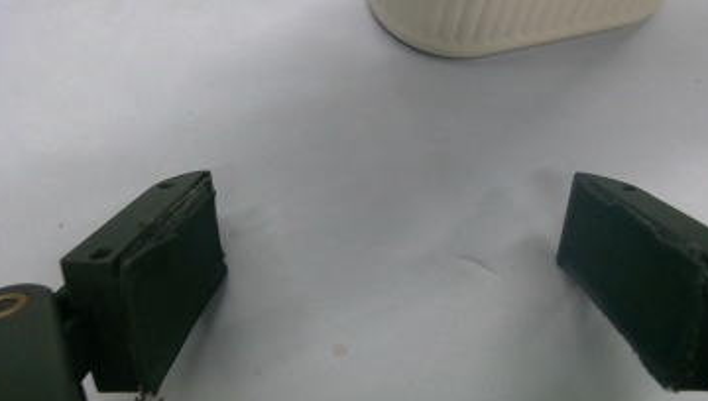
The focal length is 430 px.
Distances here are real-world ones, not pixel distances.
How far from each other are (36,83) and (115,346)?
0.328 feet

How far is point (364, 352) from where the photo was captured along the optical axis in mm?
95

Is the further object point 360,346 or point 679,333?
point 360,346

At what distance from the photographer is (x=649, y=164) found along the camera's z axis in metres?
0.114

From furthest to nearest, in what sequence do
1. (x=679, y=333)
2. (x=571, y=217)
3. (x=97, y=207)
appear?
(x=97, y=207) > (x=571, y=217) > (x=679, y=333)

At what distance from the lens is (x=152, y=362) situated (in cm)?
6.7

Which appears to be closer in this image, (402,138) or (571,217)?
(571,217)

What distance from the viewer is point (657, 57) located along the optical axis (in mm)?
128

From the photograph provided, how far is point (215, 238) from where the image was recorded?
0.090 m

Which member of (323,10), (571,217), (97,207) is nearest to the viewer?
(571,217)

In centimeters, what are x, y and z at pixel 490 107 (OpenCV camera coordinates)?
(3.9, -2.7, 12.1)

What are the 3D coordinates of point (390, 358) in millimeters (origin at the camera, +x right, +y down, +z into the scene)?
(8, 35, 94)

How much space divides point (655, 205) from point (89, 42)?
15.3 centimetres

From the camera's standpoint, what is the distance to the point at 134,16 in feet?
0.444

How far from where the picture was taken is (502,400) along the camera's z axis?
9.1 cm

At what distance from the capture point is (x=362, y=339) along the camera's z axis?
3.78 inches

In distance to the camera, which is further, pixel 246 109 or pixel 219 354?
pixel 246 109

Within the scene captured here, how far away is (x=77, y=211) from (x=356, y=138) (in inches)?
2.90

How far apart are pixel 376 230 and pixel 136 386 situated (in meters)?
0.060

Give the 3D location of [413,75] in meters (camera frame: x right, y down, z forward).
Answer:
(0.018, -0.037, 0.126)

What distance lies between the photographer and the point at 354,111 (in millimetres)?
121

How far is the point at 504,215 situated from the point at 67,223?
0.110 m

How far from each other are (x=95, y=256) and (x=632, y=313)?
84 mm
